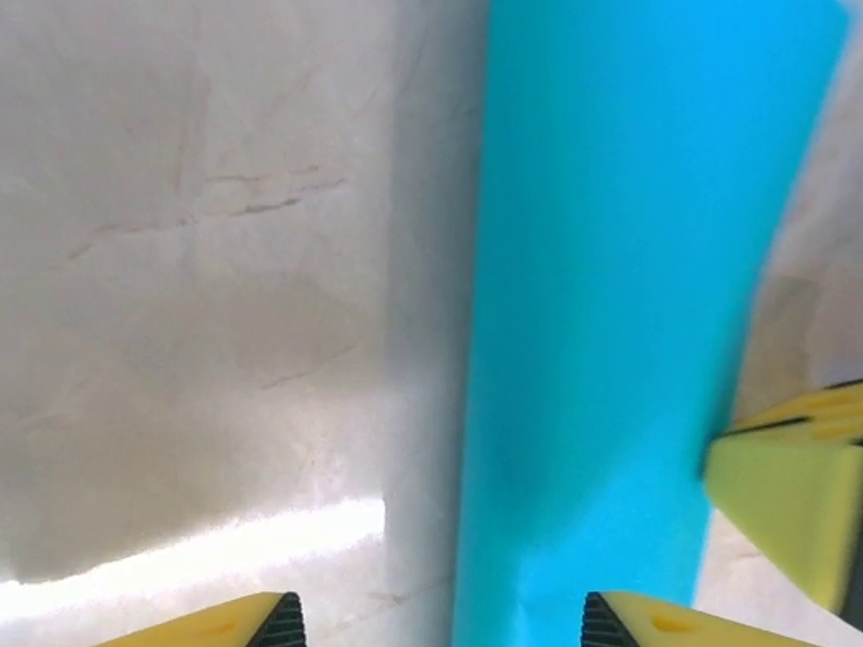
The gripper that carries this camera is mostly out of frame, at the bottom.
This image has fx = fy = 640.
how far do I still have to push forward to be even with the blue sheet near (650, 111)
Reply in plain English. Depth-wise, along the approach, the blue sheet near (650, 111) lies in front of the fingers by 6 cm.
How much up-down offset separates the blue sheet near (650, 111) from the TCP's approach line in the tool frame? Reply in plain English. In the gripper frame, the vertical correction needed to align with the blue sheet near (650, 111) is 7 cm up.
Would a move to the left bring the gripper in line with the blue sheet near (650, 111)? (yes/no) no
